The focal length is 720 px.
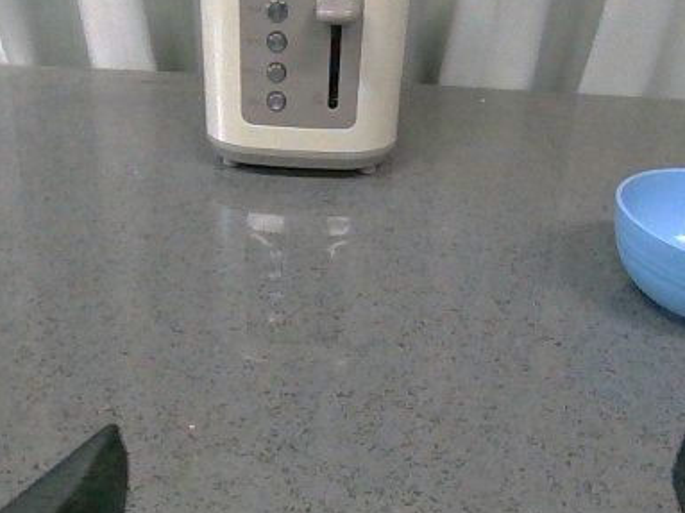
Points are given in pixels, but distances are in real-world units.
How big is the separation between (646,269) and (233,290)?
230 millimetres

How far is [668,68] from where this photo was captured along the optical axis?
826 mm

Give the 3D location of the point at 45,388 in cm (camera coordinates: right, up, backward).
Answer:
(-14.0, -6.2, -32.9)

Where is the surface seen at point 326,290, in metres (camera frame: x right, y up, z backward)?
(-0.010, -0.020, -0.421)

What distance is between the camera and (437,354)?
0.37 metres

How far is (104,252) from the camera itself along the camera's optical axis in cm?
44.9

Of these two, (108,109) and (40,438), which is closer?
(40,438)

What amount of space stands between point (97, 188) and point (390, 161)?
238mm

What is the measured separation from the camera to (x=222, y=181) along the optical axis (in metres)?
0.56

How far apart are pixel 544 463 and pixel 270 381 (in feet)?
0.43

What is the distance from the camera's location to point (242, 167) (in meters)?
0.58

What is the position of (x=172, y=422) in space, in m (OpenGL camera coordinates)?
(-0.076, -0.074, -0.314)

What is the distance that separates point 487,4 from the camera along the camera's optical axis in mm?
765

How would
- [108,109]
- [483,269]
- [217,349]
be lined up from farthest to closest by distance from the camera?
[108,109], [483,269], [217,349]

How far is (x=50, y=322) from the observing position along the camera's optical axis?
37.8 cm

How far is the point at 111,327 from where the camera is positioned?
0.38m

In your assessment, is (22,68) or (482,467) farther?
(22,68)

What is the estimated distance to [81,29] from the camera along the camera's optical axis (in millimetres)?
805

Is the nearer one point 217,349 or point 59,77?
point 217,349

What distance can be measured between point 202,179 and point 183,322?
0.20 m

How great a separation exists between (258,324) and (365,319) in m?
0.06

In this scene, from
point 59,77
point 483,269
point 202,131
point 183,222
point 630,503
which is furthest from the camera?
point 59,77

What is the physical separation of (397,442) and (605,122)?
0.54 meters
